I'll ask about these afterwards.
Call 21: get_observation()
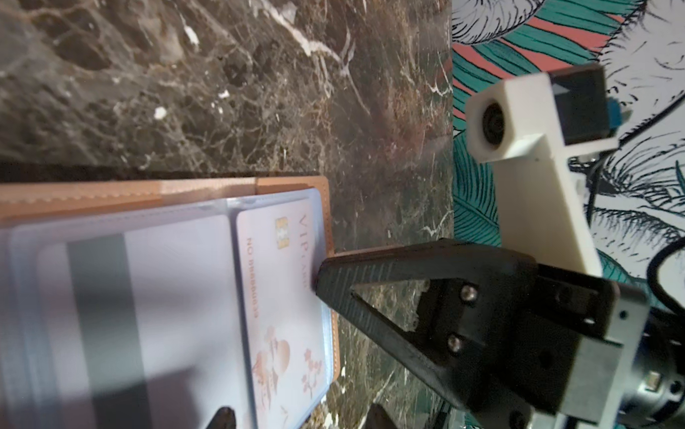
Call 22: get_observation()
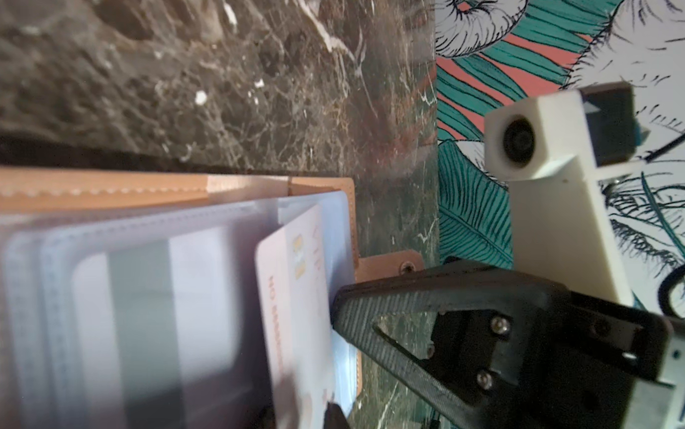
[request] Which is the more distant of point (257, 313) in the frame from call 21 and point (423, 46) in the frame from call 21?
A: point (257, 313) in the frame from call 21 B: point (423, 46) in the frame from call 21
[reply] B
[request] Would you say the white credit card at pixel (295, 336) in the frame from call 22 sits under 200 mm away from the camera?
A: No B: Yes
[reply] B
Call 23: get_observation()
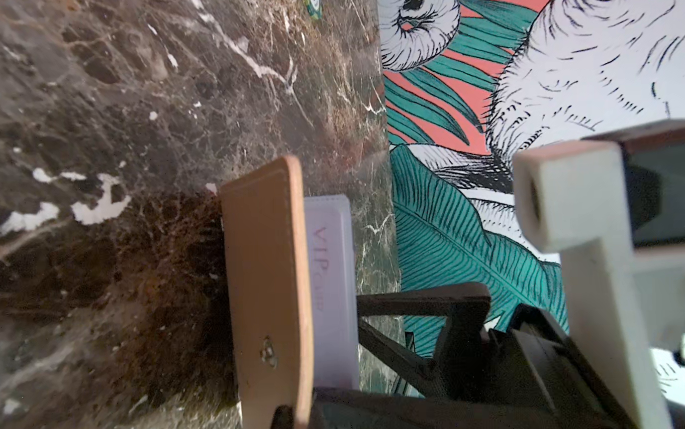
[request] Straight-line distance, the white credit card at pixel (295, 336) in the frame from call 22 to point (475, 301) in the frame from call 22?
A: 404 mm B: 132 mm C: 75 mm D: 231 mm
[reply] C
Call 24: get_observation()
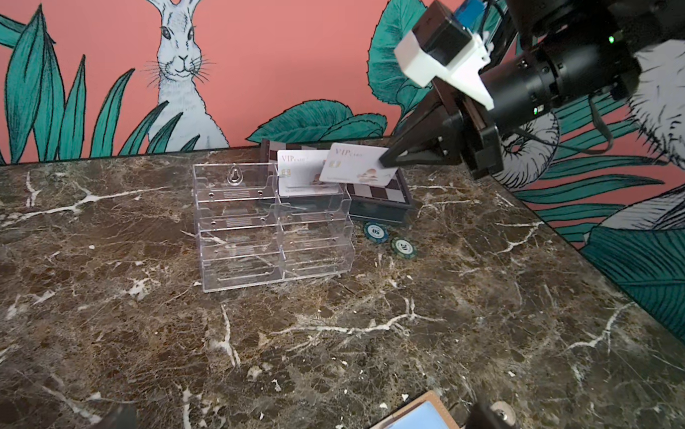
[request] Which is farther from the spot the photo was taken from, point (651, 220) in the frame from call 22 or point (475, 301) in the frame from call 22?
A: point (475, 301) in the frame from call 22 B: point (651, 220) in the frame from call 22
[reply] B
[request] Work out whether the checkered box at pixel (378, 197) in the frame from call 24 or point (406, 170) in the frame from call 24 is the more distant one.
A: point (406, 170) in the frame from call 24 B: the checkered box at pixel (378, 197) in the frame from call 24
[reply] A
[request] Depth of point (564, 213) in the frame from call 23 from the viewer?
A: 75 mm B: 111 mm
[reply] B
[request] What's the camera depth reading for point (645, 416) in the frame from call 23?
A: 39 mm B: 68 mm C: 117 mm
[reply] C
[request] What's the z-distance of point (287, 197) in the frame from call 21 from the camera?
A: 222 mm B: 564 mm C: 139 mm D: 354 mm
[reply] C
